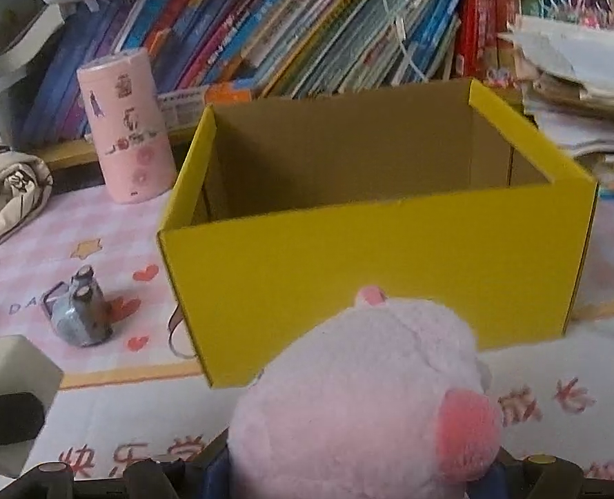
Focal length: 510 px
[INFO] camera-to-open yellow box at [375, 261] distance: 27 cm
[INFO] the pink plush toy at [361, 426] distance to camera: 10 cm
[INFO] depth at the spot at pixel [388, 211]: 26 cm
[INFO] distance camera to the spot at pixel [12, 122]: 64 cm
